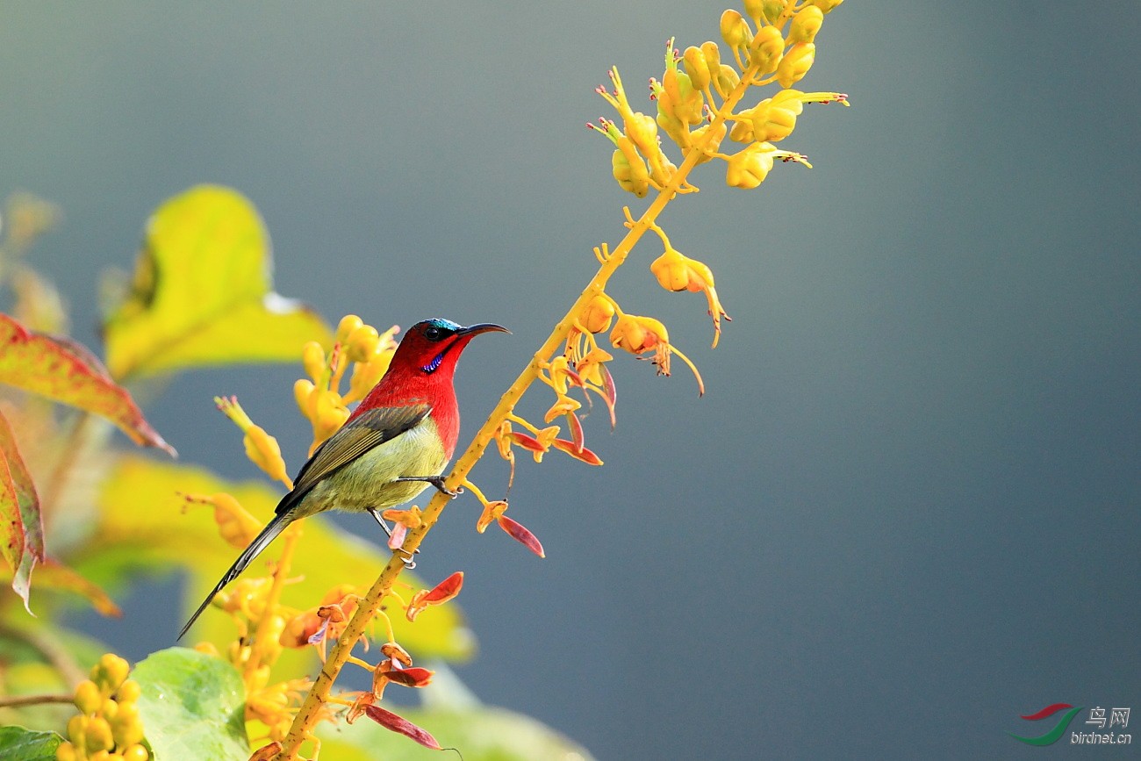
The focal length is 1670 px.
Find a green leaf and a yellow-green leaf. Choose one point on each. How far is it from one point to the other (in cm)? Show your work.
Green leaf: pixel (204, 292), depth ≈ 50.0 cm
Yellow-green leaf: pixel (315, 556), depth ≈ 49.7 cm
Difference in the image plane ≈ 8.6 cm
Depth difference = 50.0 - 49.7 = 0.3 cm
Straight-line distance = √(difference in the image plane² + depth difference²) = √(8.6² + 0.3²) = 8.6 cm
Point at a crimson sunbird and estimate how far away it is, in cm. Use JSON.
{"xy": [379, 441], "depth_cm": 38.7}
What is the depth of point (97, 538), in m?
0.526
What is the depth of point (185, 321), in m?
0.505
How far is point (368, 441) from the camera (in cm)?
38.5
